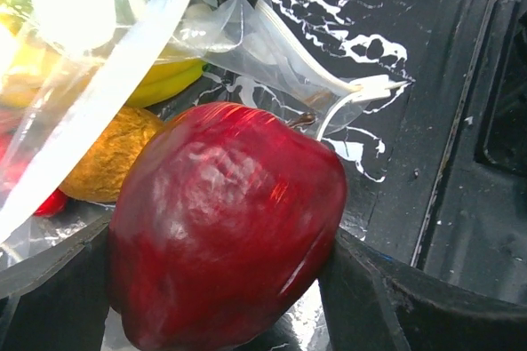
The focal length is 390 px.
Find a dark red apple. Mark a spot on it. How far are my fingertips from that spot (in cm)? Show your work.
Where the fingertips would meet: pixel (216, 227), depth ~ 14.9 cm
Dark red apple: pixel (230, 208), depth ~ 10.2 cm
Forward = object depth - fingertip depth = 10.2 - 14.9 = -4.7 cm
Right of the fingertips ~ 0.5 cm
Down from the fingertips ~ -1.1 cm
Total distance = sqrt(forward**2 + right**2 + down**2) = sqrt((-4.7)**2 + 0.5**2 + (-1.1)**2) = 4.9 cm
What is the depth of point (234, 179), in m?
0.104
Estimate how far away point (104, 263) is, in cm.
12.6
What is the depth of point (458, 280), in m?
0.217
